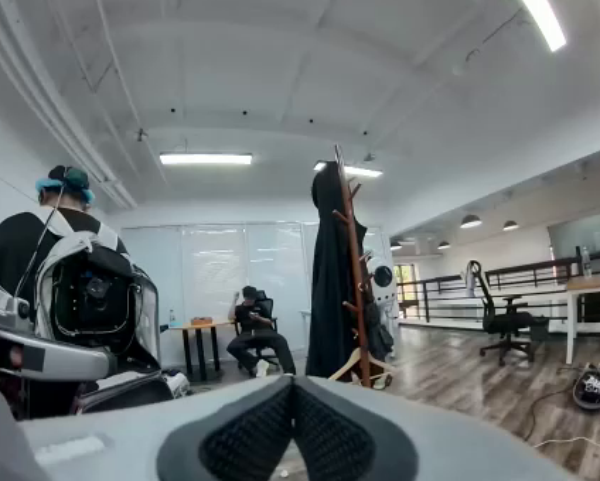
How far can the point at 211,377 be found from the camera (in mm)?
2403

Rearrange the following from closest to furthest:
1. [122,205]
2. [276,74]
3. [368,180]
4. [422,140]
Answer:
[276,74] → [122,205] → [422,140] → [368,180]

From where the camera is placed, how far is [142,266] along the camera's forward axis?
307.5 centimetres

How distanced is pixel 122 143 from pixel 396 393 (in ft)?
15.473

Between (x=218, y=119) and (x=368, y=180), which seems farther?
(x=368, y=180)

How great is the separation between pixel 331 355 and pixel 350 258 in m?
0.444

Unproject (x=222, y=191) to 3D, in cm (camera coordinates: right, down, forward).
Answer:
(-143.4, -94.2, 389.0)

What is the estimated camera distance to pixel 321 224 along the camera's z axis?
1.045 m

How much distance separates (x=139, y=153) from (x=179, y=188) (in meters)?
0.931

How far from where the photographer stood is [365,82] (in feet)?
9.326

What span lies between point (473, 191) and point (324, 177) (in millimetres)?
3394

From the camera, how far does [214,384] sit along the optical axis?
85.91 inches

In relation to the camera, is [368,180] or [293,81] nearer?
[293,81]

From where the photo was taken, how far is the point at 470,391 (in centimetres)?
132.0

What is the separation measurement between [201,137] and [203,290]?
8.238 feet

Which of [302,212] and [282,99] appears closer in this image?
[282,99]

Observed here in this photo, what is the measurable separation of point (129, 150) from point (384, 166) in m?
4.815

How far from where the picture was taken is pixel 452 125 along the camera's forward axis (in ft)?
10.225

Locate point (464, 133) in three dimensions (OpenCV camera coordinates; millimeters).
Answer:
(2690, -1830, 2950)

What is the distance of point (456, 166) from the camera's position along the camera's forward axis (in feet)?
10.728

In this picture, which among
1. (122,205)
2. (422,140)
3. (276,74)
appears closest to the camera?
(276,74)

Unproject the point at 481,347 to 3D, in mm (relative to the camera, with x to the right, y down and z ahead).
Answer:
(2490, 1340, 2182)

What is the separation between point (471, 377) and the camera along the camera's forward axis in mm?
1549
